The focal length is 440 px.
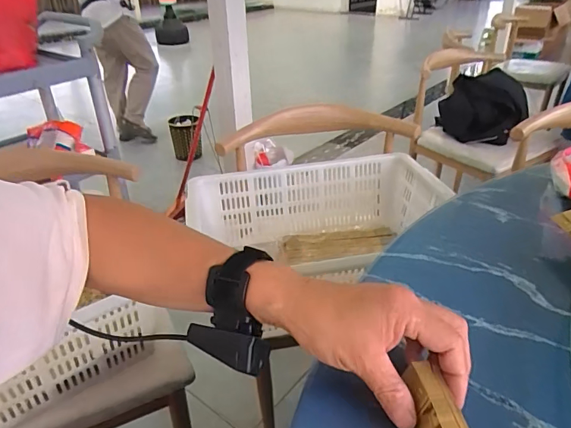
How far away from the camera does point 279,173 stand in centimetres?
102.7

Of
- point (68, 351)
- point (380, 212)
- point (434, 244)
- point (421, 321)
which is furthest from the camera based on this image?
point (380, 212)

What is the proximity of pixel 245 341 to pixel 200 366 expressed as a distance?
3.108 feet

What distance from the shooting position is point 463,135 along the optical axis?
5.612 feet

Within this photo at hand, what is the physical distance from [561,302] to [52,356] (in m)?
0.679

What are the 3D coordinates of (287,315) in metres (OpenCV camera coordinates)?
(0.002, 0.077, 0.333)

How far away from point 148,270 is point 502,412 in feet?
1.010

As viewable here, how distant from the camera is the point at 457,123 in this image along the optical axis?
1.710 meters

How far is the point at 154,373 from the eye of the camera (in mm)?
760

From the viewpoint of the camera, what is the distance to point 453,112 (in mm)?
1709

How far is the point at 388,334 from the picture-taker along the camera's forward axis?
1.039ft

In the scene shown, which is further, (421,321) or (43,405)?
(43,405)

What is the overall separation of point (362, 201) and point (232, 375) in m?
0.596

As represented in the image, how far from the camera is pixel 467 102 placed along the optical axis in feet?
5.470

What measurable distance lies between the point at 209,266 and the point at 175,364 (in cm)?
50.0

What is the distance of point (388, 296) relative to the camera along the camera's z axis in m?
0.321

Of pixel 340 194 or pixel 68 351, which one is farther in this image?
pixel 340 194

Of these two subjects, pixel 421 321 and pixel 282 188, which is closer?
pixel 421 321

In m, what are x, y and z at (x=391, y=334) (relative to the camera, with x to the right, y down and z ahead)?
(0.077, 0.088, 0.317)

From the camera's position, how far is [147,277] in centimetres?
38.5

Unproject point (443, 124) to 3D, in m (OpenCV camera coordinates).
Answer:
(0.621, -0.352, 1.715)

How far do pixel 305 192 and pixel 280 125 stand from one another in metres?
0.187

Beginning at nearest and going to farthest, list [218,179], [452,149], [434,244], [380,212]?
[434,244]
[218,179]
[380,212]
[452,149]
